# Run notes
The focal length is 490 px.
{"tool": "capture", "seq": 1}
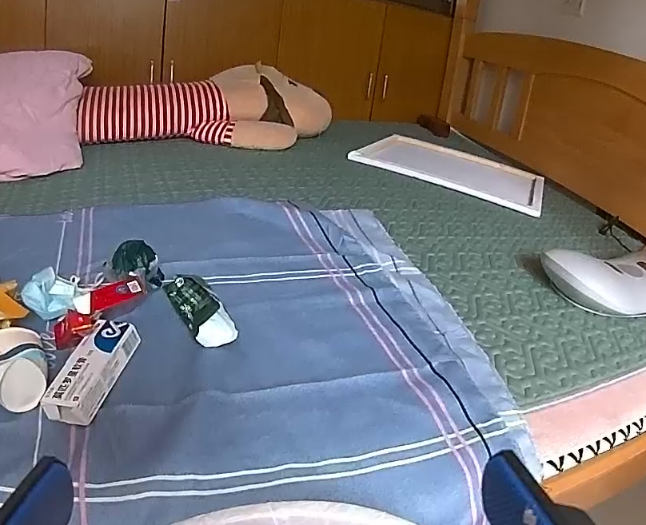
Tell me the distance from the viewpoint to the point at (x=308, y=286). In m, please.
0.638 m.

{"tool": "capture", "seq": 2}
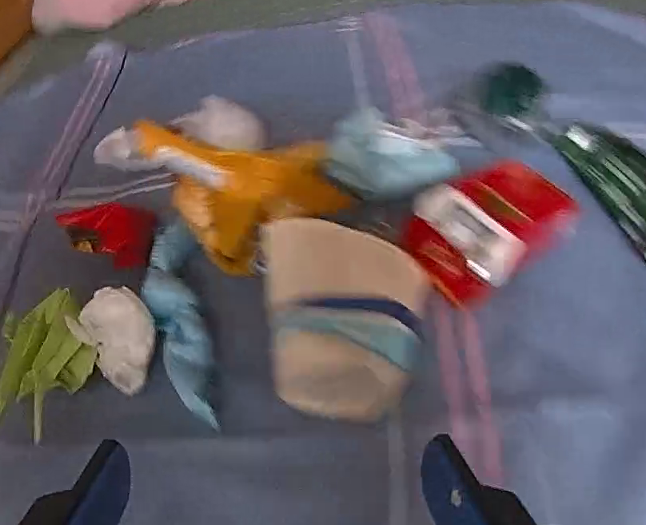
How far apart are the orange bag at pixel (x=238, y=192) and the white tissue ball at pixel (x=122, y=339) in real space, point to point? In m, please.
0.104 m.

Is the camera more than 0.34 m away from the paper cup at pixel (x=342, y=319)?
No.

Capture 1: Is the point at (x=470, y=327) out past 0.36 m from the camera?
Yes.

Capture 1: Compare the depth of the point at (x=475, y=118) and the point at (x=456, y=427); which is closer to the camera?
The point at (x=456, y=427).

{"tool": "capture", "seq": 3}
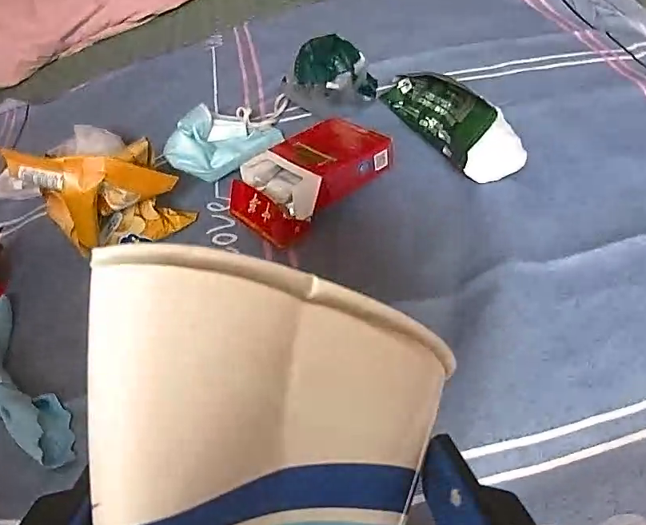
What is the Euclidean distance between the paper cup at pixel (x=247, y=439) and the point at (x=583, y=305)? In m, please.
0.209 m.

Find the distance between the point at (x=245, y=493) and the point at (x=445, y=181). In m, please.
0.264 m.

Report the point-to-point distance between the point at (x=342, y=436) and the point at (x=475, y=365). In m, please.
0.147 m.

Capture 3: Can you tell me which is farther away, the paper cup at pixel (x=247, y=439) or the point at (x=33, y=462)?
The point at (x=33, y=462).

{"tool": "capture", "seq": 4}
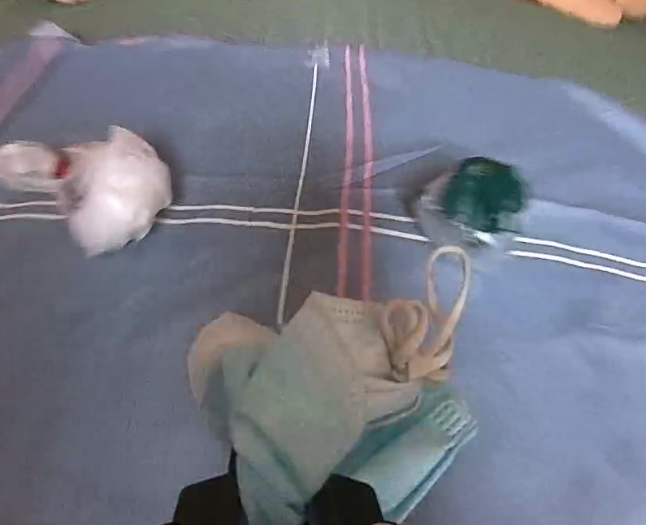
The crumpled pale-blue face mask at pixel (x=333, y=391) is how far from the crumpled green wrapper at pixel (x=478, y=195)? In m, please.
0.188 m.

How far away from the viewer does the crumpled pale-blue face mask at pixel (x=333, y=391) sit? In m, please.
0.094 m.

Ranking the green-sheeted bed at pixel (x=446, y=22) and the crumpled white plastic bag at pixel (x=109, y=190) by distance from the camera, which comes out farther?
The green-sheeted bed.

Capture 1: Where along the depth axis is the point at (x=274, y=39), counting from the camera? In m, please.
1.554 m.

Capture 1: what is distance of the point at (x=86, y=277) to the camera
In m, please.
0.582 m.

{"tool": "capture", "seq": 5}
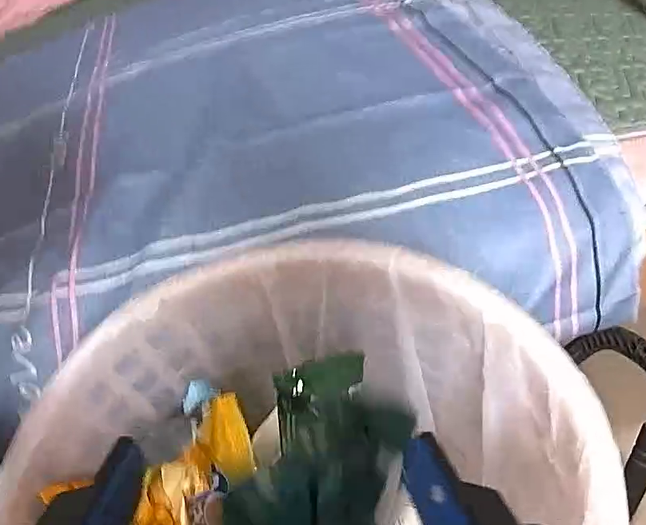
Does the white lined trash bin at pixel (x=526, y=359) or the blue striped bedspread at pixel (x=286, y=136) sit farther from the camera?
The blue striped bedspread.

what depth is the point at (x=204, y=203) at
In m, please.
0.340 m.

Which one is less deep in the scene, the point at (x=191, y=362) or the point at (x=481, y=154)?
The point at (x=191, y=362).

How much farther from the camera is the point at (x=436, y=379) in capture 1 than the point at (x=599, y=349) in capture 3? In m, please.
0.287 m.

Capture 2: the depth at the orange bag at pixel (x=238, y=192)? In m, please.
0.233 m.

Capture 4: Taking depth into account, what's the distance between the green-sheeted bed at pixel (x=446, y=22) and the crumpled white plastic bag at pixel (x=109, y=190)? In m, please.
0.528 m.

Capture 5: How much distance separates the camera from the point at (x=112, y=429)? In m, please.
0.249 m.

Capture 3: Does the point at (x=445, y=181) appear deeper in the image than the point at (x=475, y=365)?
Yes.

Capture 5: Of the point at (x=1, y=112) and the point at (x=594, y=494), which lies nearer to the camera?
The point at (x=594, y=494).

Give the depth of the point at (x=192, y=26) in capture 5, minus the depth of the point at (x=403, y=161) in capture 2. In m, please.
0.240 m.

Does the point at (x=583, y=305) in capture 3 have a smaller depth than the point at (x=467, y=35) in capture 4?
Yes.

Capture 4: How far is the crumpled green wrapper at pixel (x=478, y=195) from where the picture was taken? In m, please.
0.252 m.

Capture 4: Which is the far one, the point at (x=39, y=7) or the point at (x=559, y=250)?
The point at (x=39, y=7).

